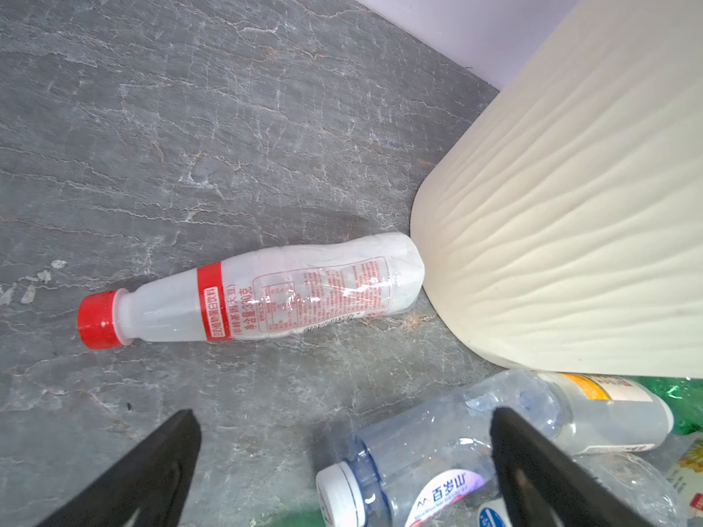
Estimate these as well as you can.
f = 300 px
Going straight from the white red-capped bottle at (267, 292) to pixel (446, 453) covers 0.142 m.
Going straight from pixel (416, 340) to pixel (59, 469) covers 0.241 m.
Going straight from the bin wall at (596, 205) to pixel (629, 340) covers 0.076 m.
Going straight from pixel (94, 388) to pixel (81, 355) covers 0.020 m.
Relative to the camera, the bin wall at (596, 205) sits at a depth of 0.143 m.
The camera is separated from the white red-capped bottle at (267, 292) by 0.170 m.
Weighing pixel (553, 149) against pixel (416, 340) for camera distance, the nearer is pixel (553, 149).
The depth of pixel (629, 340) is 0.166 m.
